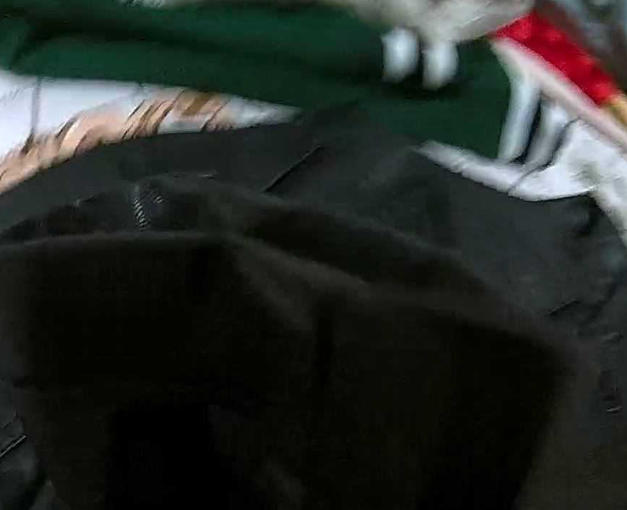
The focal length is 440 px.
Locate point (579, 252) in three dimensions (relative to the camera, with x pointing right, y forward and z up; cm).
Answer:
(14.4, 20.6, 0.9)

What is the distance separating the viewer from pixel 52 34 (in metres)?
0.197

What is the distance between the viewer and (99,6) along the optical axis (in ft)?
0.606

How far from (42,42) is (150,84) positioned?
76 millimetres

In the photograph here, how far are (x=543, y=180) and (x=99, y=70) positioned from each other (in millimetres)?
263

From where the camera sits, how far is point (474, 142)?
0.240m

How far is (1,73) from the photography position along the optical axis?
197 mm

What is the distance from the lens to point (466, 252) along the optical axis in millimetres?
185

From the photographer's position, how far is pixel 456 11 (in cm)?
21.0

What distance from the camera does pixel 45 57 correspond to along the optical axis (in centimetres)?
19.9

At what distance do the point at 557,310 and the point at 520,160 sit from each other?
11.0cm

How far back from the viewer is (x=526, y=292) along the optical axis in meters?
0.183

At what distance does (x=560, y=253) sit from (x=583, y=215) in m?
0.040

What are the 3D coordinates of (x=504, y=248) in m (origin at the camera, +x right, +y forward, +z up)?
(0.090, 0.195, 0.007)

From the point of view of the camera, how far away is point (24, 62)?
7.78 inches

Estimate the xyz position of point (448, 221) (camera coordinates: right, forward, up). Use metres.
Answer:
(0.061, 0.194, 0.017)

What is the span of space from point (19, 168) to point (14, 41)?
9.9 cm

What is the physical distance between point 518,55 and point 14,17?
1.334 feet
